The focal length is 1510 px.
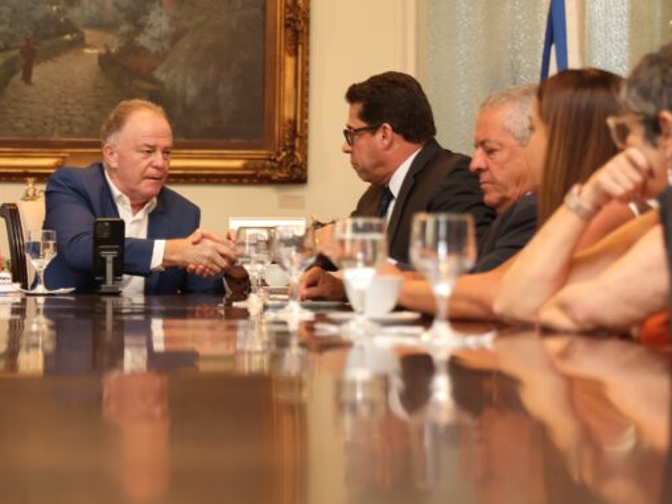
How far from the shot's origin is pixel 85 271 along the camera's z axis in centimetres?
542

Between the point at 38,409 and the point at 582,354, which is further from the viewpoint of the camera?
the point at 582,354

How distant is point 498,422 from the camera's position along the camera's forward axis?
137cm

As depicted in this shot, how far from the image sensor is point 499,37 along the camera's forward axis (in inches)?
313

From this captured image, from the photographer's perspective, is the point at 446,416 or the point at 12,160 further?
the point at 12,160

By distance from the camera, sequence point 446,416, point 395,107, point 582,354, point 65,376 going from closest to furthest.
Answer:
point 446,416
point 65,376
point 582,354
point 395,107

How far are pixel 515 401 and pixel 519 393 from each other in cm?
8

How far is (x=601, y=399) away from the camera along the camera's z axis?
1564mm

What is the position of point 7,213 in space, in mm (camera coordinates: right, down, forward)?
(-1421, -168, 6449)

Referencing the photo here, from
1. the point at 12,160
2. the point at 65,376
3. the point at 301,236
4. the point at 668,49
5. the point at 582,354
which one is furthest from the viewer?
the point at 12,160

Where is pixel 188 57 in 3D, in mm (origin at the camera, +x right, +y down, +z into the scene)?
(-756, -997, 7676)

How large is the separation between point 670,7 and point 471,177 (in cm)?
312

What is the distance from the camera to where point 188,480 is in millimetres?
1017

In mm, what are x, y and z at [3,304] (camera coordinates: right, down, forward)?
(-858, 135, 3845)

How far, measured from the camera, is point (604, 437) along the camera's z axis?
4.13ft

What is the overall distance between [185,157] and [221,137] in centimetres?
21

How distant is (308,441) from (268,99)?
6516 mm

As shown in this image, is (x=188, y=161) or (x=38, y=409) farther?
(x=188, y=161)

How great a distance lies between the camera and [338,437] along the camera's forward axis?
126cm

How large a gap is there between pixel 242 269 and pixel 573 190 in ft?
7.67

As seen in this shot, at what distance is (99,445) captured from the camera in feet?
3.89

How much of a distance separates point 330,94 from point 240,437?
6560mm

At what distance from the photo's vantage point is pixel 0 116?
7544 millimetres
